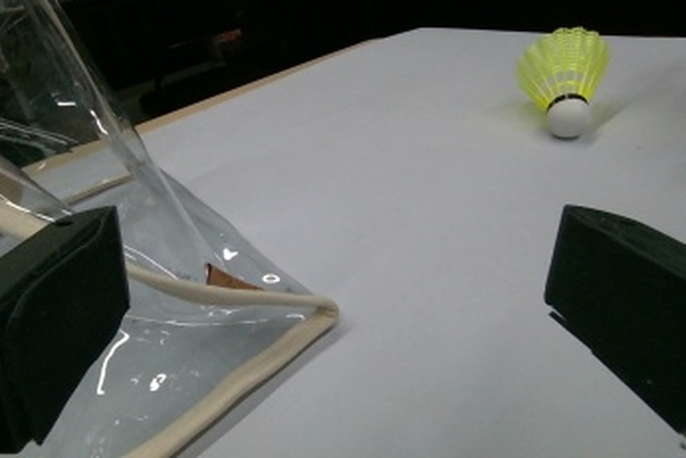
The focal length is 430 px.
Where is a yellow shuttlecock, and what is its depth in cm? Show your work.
Location: (562, 64)
Opposite edges: (519, 66), (594, 90)
Span in the image = sqrt((594 - 519)**2 + (90 - 66)**2) = 79 px
Real span ~ 5.8 cm
Depth = focal length * real span / span in the image = 430 * 5.8 / 79 = 31.6 cm
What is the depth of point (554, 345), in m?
0.168
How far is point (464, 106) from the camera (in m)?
0.380
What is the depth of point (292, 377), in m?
0.172
